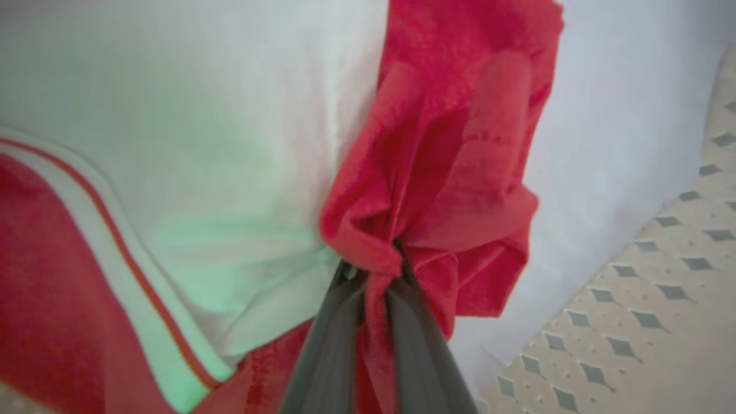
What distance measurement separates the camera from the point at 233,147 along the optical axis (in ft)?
0.306

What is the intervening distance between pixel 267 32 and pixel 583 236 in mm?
134

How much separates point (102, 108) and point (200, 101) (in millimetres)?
31

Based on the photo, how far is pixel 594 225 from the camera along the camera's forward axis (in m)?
0.103

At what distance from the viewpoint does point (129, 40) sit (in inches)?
3.31

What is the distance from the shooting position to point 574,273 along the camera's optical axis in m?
0.104

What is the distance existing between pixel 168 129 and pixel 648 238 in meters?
0.164

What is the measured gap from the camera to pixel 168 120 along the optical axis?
91mm

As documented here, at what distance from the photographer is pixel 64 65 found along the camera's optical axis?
0.081 meters

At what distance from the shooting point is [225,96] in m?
0.092

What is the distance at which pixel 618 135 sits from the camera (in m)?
0.104

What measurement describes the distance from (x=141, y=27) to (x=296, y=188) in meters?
0.070

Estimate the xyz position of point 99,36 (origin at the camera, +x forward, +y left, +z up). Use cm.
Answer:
(8.2, 8.5, 5.7)

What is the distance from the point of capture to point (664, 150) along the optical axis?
0.312 ft

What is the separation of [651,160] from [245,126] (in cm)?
14.3

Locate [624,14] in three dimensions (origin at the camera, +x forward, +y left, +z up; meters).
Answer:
(0.103, -0.100, 0.080)

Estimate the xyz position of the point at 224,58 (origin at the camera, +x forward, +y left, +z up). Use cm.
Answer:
(9.0, 4.8, 5.2)
